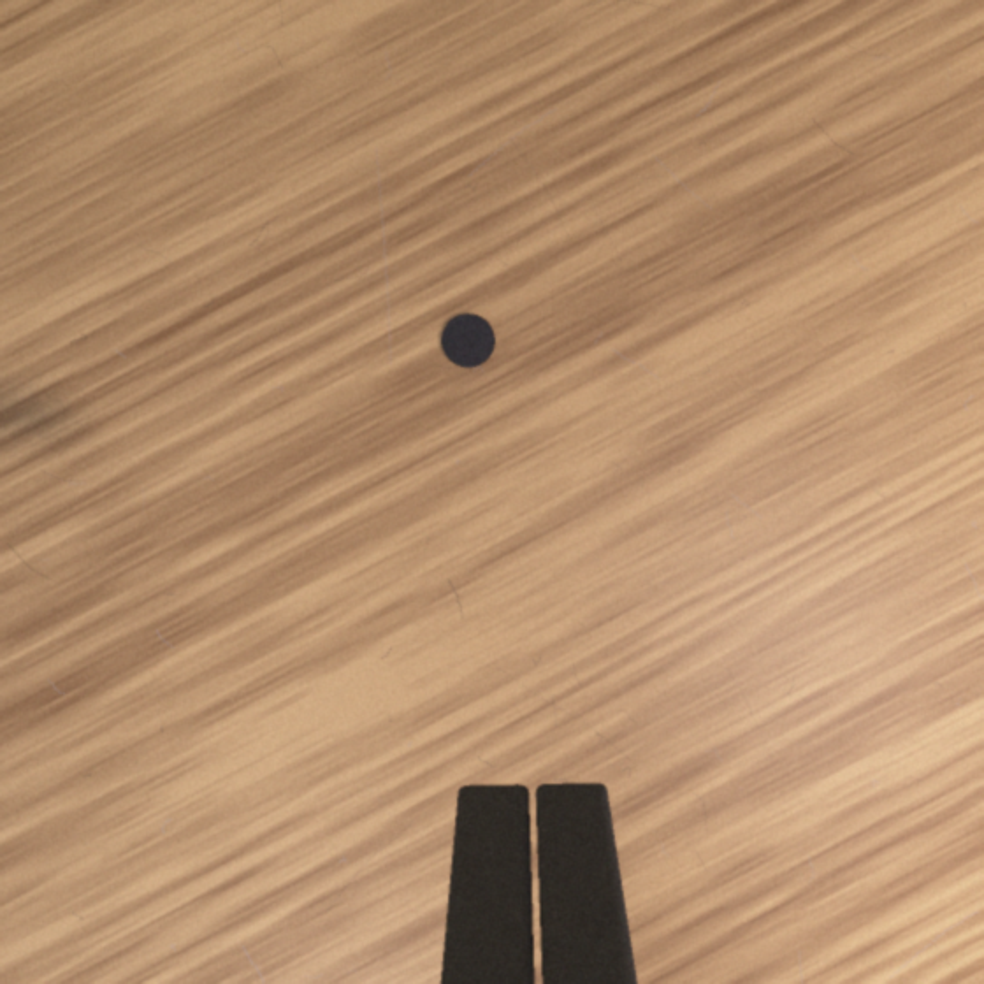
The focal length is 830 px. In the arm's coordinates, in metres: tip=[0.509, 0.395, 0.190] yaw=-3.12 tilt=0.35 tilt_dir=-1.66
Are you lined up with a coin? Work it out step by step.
Coin: at (468, 340)
Going straight down, the gripper lands at: (505, 598)
Error right in the picture ≈ -0.010 m
Error up in the picture ≈ 0.094 m
Picture right, in the arm's axes = (cos(yaw), sin(yaw)) = (cos(-3.12), sin(-3.12)) = (-1.000, -0.022)
Picture up, in the arm's axes = (-sin(yaw), cos(yaw)) = (0.022, -1.000)
Move = error right × picture right + error up × picture up = -0.010 × (-1.000, -0.022) + 0.094 × (0.022, -1.000) = (0.012, -0.094) m
Goal = tip + move = (0.509, 0.395) + (0.012, -0.094) = (0.521, 0.301) m
Length of the move = √(0.012² + (-0.094)²) = 0.095 m
Lined up (within 0.02 m)? 0.095 ≥ 0.02, so no
